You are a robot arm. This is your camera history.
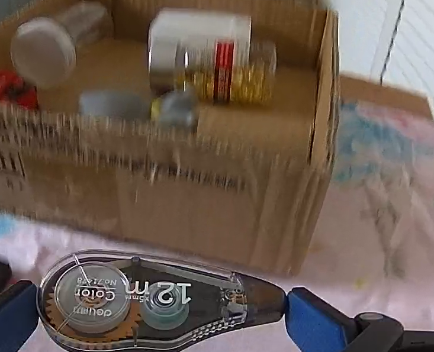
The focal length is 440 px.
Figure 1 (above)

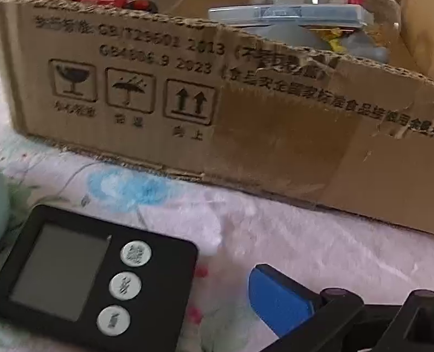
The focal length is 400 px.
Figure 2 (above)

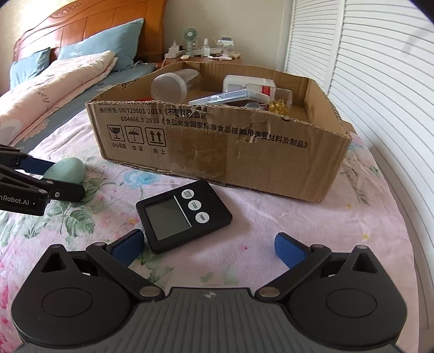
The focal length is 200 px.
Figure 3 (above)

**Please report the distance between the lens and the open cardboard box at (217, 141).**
16 cm

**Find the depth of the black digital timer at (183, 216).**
16 cm

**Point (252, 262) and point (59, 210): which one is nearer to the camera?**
Point (252, 262)

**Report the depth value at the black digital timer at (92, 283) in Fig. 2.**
14 cm

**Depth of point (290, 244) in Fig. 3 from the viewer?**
11 cm

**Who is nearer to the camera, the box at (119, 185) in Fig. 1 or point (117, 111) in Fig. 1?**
The box at (119, 185) in Fig. 1

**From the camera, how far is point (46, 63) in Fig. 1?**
31 cm

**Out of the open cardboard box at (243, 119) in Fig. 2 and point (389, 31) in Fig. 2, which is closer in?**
The open cardboard box at (243, 119) in Fig. 2

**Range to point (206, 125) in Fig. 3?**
15 cm

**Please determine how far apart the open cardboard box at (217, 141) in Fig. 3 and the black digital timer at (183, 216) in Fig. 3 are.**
7 cm

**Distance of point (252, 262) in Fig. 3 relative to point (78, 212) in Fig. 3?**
16 cm

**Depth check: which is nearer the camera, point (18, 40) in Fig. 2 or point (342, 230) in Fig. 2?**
Point (18, 40) in Fig. 2

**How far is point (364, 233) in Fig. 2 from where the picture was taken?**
19 cm

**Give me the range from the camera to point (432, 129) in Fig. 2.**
15 cm

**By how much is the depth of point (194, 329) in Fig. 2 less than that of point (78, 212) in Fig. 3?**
2 cm

